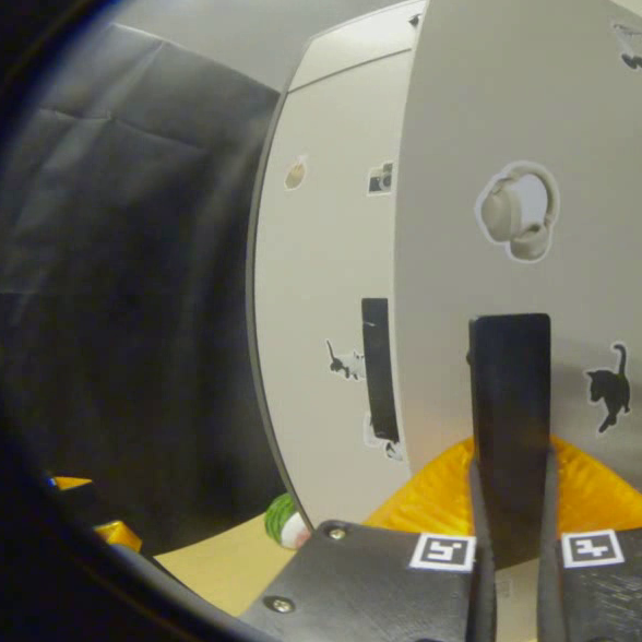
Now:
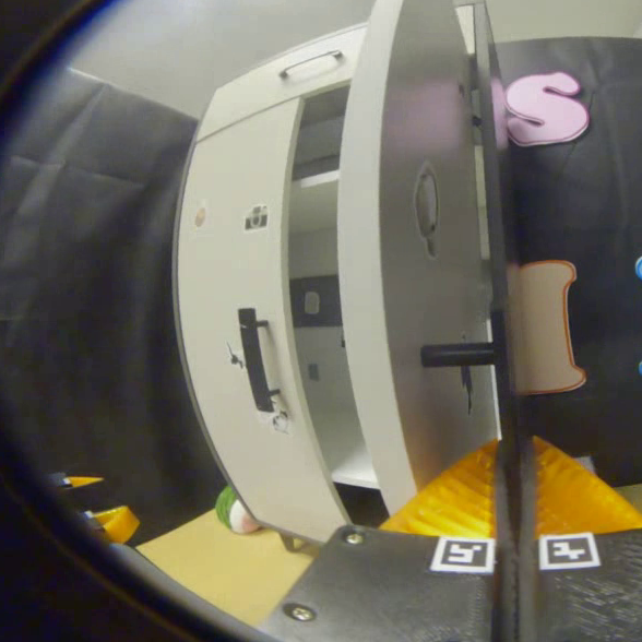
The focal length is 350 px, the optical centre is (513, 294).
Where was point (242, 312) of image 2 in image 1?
[364, 304]
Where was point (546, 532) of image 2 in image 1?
on the gripper
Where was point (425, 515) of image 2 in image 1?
on the gripper
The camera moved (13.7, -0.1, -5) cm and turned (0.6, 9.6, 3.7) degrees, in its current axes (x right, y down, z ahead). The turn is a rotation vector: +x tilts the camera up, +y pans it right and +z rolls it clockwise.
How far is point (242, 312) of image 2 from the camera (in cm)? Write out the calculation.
Same point in image 1: (364, 304)
Lens distortion: too large to triangulate
Depth by eye ≈ 32.5 cm
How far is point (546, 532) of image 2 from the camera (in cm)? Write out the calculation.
Same point in image 1: it moves with the camera, so can't triangulate
Depth by eye ≈ 6.8 cm
